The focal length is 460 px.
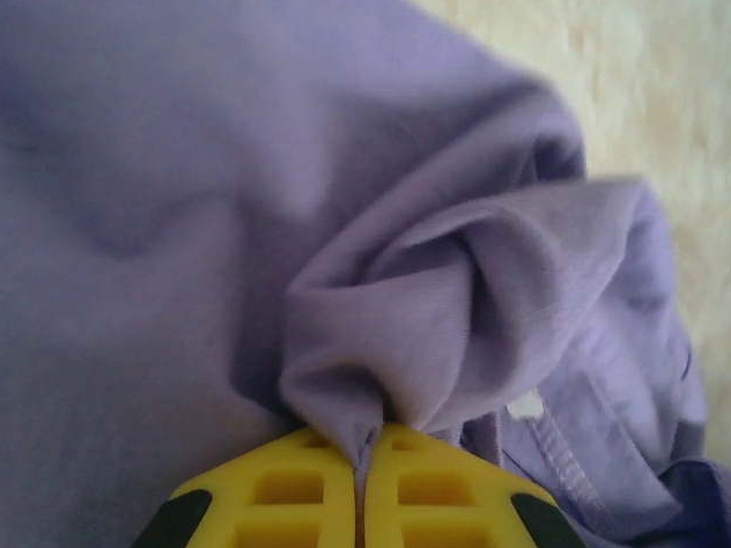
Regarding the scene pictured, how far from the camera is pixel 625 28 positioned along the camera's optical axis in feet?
0.86

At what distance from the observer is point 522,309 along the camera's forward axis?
97 mm

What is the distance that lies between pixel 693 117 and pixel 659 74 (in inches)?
2.01

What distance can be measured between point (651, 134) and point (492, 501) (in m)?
0.30

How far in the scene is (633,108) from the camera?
0.27 m

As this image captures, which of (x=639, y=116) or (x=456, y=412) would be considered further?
(x=639, y=116)

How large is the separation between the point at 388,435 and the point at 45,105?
10.9 centimetres

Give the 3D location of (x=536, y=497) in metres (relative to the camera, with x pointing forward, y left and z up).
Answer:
(0.063, -0.024, -0.031)

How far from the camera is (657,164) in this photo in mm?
289

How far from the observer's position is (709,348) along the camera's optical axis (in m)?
0.35

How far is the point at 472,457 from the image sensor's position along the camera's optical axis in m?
0.07

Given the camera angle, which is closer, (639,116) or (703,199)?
(639,116)

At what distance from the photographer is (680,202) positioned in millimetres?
308

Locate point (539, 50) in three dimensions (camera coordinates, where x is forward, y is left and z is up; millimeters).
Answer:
(223, -85, 109)

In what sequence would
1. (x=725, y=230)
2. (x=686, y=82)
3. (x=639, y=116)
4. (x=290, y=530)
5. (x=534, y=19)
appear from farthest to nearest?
1. (x=725, y=230)
2. (x=686, y=82)
3. (x=639, y=116)
4. (x=534, y=19)
5. (x=290, y=530)

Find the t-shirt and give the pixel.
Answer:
(386, 332)

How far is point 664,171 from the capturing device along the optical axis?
294mm

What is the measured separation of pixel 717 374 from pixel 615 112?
0.24 m
